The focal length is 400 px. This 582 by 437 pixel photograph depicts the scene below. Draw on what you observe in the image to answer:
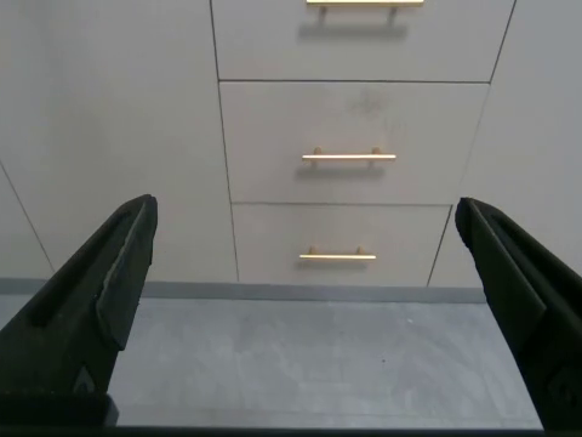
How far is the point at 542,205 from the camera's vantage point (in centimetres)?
69.1

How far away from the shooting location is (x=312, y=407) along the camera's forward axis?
729 millimetres

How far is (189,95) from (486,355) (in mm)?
752

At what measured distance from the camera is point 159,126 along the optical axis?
24.18 inches

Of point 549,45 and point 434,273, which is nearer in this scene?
point 549,45

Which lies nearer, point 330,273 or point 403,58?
point 403,58

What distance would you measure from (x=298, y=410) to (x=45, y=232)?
0.59m

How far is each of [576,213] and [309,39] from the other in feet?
1.82

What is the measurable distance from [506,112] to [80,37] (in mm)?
619

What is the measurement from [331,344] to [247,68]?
22.37 inches

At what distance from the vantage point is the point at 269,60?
54.9 centimetres

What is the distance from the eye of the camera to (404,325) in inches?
34.08

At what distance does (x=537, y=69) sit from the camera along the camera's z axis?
0.55 metres

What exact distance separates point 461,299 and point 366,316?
22.2cm

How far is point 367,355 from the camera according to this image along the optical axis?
812 mm

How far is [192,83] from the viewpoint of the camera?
572 millimetres

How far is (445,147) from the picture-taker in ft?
2.05

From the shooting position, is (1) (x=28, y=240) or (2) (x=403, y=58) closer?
(2) (x=403, y=58)

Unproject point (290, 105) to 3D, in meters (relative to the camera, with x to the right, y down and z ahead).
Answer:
(-0.002, -0.169, 0.588)

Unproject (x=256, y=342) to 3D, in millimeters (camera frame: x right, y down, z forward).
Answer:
(-75, 264, 836)

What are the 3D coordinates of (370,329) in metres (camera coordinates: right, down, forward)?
(0.169, 0.240, 0.857)
